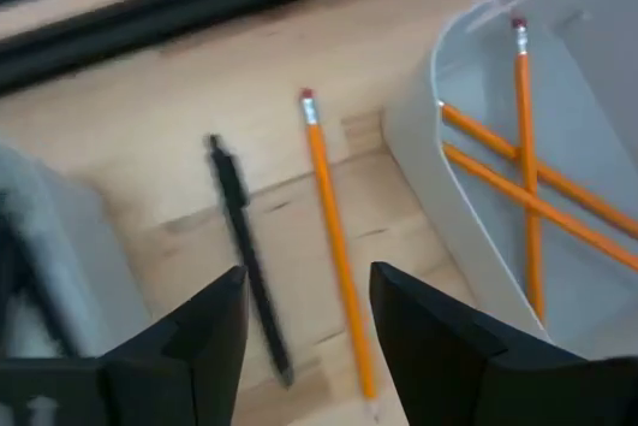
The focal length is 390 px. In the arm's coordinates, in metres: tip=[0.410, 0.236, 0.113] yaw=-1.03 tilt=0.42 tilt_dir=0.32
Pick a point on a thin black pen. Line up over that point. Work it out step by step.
Thin black pen: pixel (248, 258)
Spot straight below the gripper: (272, 259)
Offset right in the picture ≈ -0.013 m
Offset up in the picture ≈ 0.001 m
Picture right, in the arm's axes = (cos(yaw), sin(yaw)) = (cos(-1.03), sin(-1.03)) = (0.515, -0.857)
Picture up, in the arm's axes = (-sin(yaw), cos(yaw)) = (0.857, 0.515)
Move = offset right * picture right + offset up * picture up = -0.013 * (0.515, -0.857) + 0.001 * (0.857, 0.515) = (-0.006, 0.012) m
Target = tip + move = (0.410, 0.236) + (-0.006, 0.012) = (0.404, 0.248) m
Length of the move = sqrt((-0.006)^2 + 0.012^2) = 0.013 m
Lined up before the move (within 0.02 m)? 0.013 < 0.02, so yes
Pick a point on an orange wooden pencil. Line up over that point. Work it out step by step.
Orange wooden pencil: pixel (337, 238)
Spot straight below the gripper: (272, 259)
Offset right in the picture ≈ 0.036 m
Offset up in the picture ≈ 0.011 m
Picture right, in the arm's axes = (cos(yaw), sin(yaw)) = (cos(-1.03), sin(-1.03)) = (0.515, -0.857)
Picture up, in the arm's axes = (-sin(yaw), cos(yaw)) = (0.857, 0.515)
Move = offset right * picture right + offset up * picture up = 0.036 * (0.515, -0.857) + 0.011 * (0.857, 0.515) = (0.028, -0.025) m
Target = tip + move = (0.410, 0.236) + (0.028, -0.025) = (0.438, 0.211) m
Length of the move = sqrt(0.028^2 + (-0.025)^2) = 0.038 m
Lined up before the move (within 0.02 m)? 0.038 >= 0.02, so no
